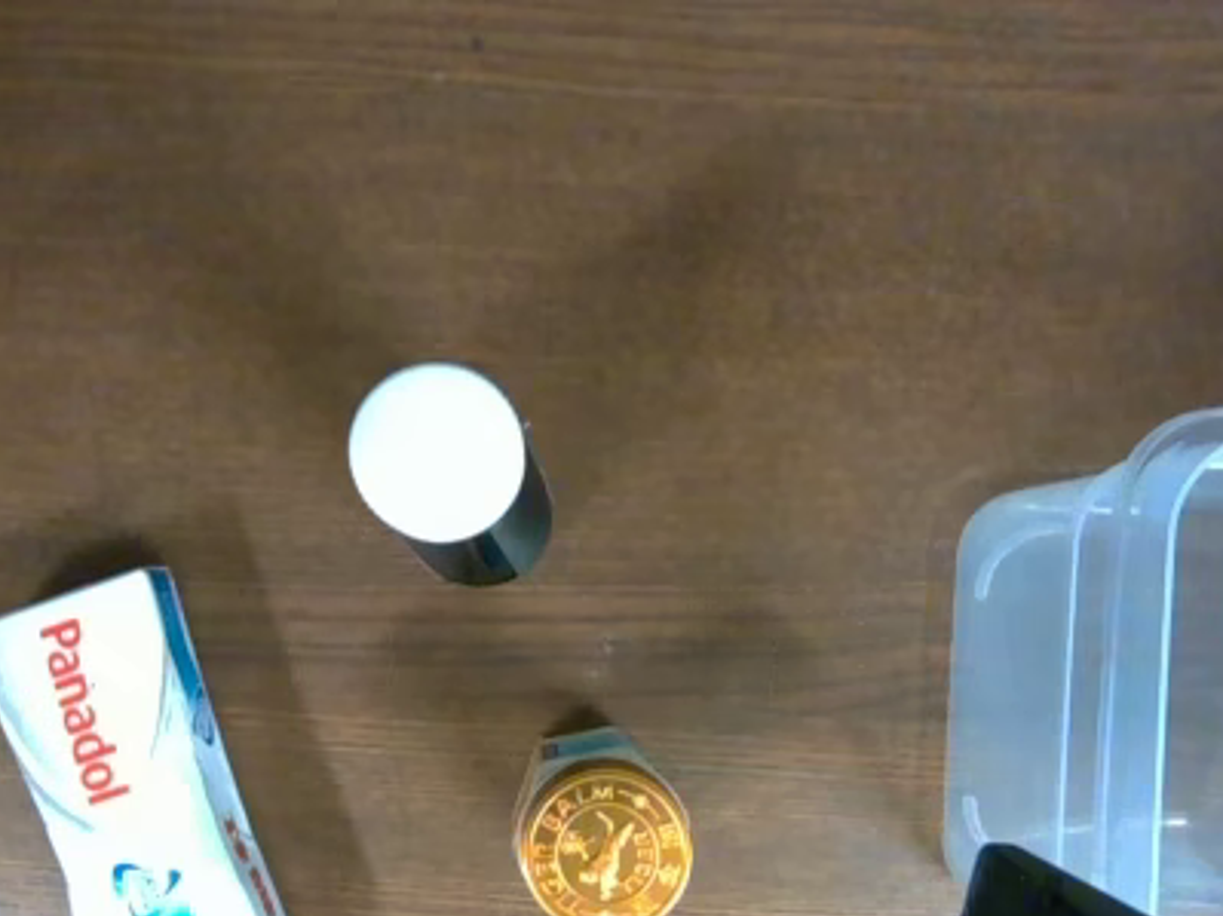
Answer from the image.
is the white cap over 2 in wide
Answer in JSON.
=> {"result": false}
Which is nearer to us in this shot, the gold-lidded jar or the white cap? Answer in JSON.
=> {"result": "white cap"}
